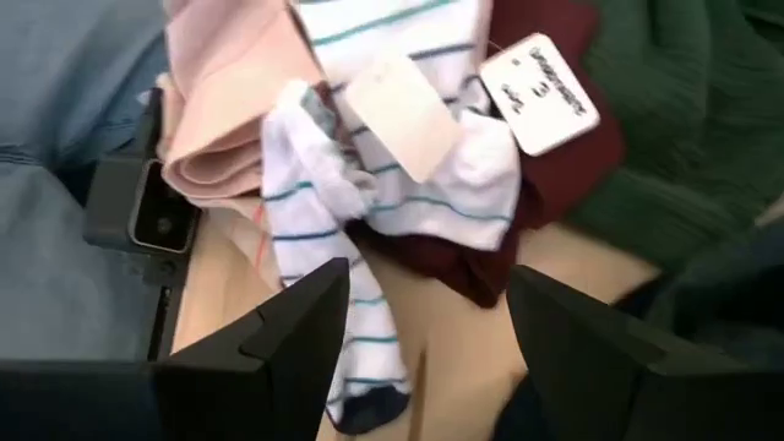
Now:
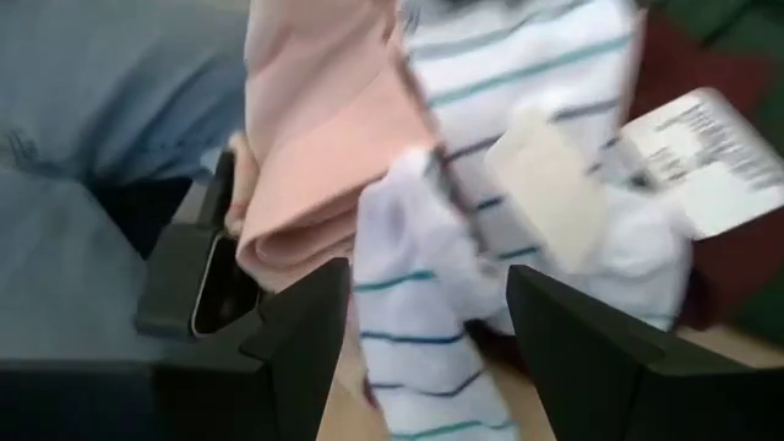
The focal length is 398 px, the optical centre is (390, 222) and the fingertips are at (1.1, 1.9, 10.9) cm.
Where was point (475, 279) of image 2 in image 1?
[346, 187]
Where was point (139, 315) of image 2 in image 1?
[85, 230]
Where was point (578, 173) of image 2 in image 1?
[432, 102]
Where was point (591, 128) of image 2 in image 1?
[448, 65]
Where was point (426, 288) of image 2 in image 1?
[310, 195]
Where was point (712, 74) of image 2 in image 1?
[548, 20]
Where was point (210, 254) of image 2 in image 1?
[143, 175]
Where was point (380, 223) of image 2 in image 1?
[275, 146]
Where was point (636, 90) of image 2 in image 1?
[489, 33]
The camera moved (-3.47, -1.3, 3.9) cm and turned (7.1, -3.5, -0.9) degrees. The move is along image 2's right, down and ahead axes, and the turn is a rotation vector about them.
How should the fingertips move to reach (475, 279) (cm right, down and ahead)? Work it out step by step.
Same point in image 1: (346, 187)
Lens distortion: small
With the camera's turn undone = (346, 187) rotated by (-7.1, 3.5, 0.9) degrees = (371, 236)
Parallax in x = 371 - 475 = -104 px
Pixels from centre = 371 - 390 = -19 px
Depth = (focal length × move right - pixels from centre × move ahead) / parallax = (398 × (-3.47) - (-19) × 3.9) / (-104) = (-1381.06 - (-74.1)) / (-104) = -1306.96 / (-104) = 12.6 cm
Right of the camera = (x - centre x) × depth / focal length = (475 - 390) × 12.6 / 398 = 2.7 cm
Down from the camera = (y - centre y) × depth / focal length = (279 - 222) × 12.6 / 398 = 1.8 cm
Offset = (right, down, depth) - fingertips = (2.7, 1.8, 12.6) - (1.1, 1.9, 10.9) = (1.6, -0.1, 1.7) cm
If I closed now, would that point be between the fingertips? no
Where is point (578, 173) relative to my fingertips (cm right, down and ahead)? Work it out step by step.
Same point in image 1: (432, 102)
Lens distortion: small
With the camera's turn undone = (432, 102) rotated by (-7.1, 3.5, 0.9) degrees = (457, 154)
Parallax in x = 457 - 578 = -121 px
Pixels from centre = 457 - 390 = 67 px
Depth = (focal length × move right - pixels from centre × move ahead) / parallax = (398 × (-3.47) - 67 × 3.9) / (-121) = (-1381.06 - 261.3) / (-121) = -1642.36 / (-121) = 13.6 cm
Right of the camera = (x - centre x) × depth / focal length = (578 - 390) × 13.6 / 398 = 6.4 cm
Down from the camera = (y - centre y) × depth / focal length = (173 - 222) × 13.6 / 398 = -1.7 cm
Offset = (right, down, depth) - fingertips = (6.4, -1.7, 13.6) - (1.1, 1.9, 10.9) = (5.3, -3.6, 2.7) cm
If I closed now, would that point be between the fingertips? no
